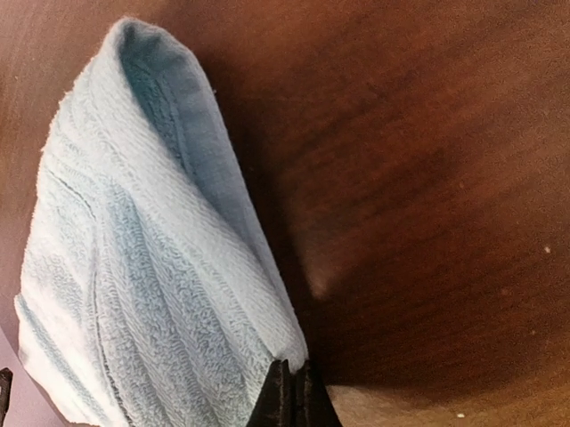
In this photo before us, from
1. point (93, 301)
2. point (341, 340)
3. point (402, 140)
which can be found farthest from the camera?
point (93, 301)

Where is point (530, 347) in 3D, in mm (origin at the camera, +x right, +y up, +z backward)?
(69, -39, -61)

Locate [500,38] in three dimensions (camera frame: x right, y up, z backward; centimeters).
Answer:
(4.7, 3.8, -4.8)

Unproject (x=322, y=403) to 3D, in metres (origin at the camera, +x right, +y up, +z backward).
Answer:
(0.008, -0.048, -0.065)

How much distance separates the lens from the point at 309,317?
3.37 inches

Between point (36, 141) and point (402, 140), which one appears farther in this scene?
point (36, 141)

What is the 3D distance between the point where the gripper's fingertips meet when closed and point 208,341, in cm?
3.1

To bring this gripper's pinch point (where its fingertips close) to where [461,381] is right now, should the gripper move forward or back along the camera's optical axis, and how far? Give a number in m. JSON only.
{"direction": "back", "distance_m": 0.020}

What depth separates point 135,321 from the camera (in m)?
0.102

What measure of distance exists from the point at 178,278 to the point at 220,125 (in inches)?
1.99

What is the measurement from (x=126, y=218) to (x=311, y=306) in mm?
68

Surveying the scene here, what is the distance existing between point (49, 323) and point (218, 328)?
0.166 m

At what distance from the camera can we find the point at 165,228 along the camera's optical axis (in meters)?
0.087

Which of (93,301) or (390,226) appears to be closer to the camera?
(390,226)

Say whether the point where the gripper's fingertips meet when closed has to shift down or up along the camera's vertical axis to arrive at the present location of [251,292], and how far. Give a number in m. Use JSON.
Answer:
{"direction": "up", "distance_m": 0.032}

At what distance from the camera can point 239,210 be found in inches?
3.20

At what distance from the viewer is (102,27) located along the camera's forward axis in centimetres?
8.9

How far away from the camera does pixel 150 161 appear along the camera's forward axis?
79 millimetres

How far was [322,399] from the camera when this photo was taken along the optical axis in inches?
2.63

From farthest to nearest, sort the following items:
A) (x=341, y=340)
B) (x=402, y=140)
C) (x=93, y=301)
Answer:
(x=93, y=301) → (x=341, y=340) → (x=402, y=140)

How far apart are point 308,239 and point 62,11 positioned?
0.162 meters

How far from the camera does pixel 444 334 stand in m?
0.071

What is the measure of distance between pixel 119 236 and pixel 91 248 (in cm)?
2.6

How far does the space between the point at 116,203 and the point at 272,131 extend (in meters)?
0.063

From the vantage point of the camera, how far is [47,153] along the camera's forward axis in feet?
0.373

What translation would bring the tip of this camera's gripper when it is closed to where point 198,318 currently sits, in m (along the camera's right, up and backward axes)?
(-0.032, 0.019, -0.001)

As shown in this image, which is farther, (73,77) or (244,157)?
(73,77)
